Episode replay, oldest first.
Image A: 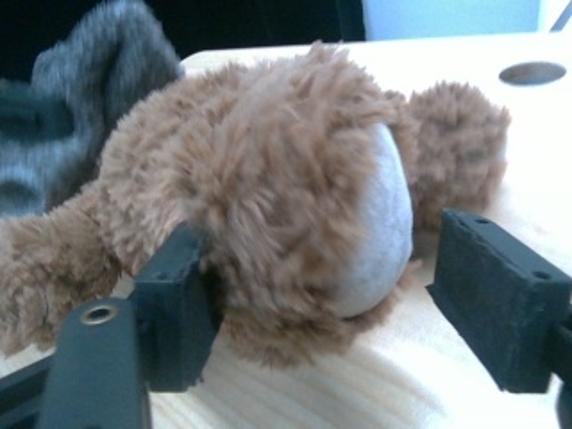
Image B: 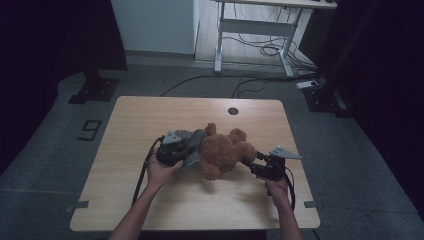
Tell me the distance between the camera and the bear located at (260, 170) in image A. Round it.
Approx. 8 centimeters.
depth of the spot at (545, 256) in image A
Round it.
Approx. 19 centimeters.
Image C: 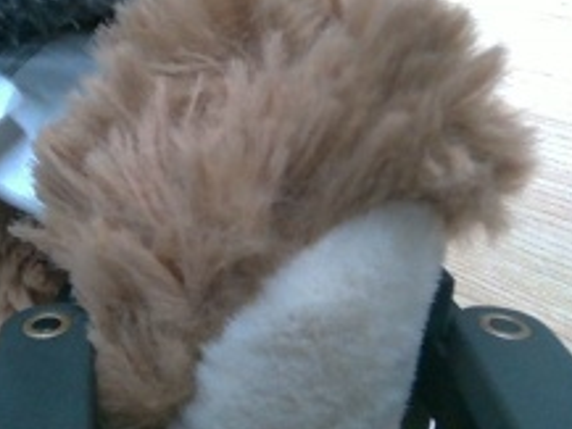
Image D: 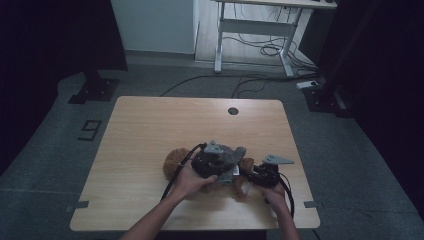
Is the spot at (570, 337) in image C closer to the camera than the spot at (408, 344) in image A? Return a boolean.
True
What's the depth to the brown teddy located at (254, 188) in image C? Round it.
Approx. 7 centimeters.
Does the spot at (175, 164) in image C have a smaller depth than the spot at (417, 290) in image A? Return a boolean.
True
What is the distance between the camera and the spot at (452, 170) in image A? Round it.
Approx. 19 centimeters.
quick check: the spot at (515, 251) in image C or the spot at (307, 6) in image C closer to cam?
The spot at (307, 6) in image C.
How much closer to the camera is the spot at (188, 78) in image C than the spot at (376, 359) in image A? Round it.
11 centimeters.
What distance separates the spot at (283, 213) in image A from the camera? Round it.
Approx. 8 centimeters.
